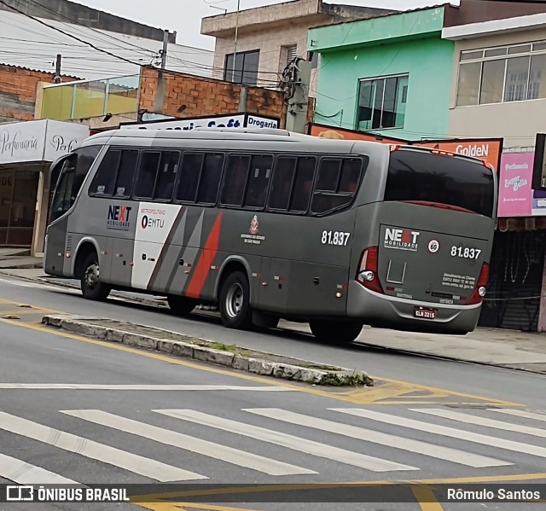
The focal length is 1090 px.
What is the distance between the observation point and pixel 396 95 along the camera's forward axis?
3300 centimetres

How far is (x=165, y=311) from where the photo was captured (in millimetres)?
23656

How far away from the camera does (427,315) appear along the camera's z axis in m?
18.0

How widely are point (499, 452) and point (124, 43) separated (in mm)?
55052

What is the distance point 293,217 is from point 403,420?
8904mm

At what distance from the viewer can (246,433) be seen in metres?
8.78

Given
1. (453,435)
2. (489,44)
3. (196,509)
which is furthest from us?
(489,44)

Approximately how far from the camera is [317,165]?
18.6 m

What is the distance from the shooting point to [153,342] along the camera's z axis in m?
14.8

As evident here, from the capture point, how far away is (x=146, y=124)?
3175cm

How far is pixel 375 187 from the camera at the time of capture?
1756 cm

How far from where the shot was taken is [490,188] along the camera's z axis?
18.4 meters

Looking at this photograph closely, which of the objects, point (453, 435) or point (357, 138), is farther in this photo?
point (357, 138)

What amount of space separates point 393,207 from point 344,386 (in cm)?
570

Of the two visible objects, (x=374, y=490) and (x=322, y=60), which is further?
(x=322, y=60)

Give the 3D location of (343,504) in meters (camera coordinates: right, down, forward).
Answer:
(0.43, 1.52, 6.64)

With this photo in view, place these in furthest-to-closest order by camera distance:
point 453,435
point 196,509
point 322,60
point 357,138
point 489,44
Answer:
point 322,60
point 489,44
point 357,138
point 453,435
point 196,509

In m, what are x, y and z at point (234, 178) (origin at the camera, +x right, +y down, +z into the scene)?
(-0.72, -1.43, 20.22)

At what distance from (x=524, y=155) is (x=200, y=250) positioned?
7898 mm

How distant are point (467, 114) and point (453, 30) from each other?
2432 millimetres

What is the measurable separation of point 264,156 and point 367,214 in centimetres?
285

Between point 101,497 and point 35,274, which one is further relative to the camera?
point 35,274

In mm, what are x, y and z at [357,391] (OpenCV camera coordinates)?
(963, 1538, 12328)
